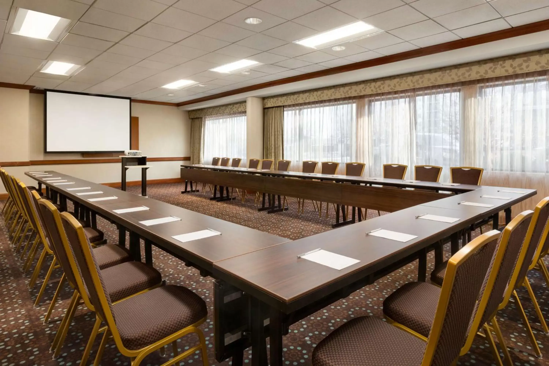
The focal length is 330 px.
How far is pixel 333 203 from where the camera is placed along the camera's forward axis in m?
4.82

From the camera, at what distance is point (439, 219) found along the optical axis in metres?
2.15

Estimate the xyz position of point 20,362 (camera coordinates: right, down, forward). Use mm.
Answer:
(-1398, 990, 1797)

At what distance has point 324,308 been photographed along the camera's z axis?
8.00 feet

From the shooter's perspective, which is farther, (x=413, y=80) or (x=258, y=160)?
(x=258, y=160)

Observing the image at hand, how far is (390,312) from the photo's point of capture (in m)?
1.44

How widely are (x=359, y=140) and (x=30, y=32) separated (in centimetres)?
581

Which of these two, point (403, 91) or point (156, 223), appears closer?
point (156, 223)

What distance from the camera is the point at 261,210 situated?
616 cm

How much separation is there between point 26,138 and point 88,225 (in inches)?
257

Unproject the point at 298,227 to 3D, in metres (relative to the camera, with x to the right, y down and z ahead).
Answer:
(0.35, 0.66, 4.86)

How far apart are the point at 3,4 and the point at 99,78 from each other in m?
3.70

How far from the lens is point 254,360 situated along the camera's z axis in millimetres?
1213

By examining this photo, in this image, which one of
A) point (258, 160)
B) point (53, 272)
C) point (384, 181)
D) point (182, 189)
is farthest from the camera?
point (182, 189)

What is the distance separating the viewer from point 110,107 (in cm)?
941

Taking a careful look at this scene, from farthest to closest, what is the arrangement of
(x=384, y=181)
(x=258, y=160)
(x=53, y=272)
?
(x=258, y=160), (x=384, y=181), (x=53, y=272)

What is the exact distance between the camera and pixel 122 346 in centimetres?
123

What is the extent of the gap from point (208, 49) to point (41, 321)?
13.8 feet

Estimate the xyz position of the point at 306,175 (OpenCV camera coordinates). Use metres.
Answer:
(0.54, -0.13, 5.53)

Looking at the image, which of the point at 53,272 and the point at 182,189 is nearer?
the point at 53,272

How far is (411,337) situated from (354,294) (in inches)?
57.7

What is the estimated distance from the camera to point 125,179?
27.8 ft

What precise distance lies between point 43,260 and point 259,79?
19.1 ft
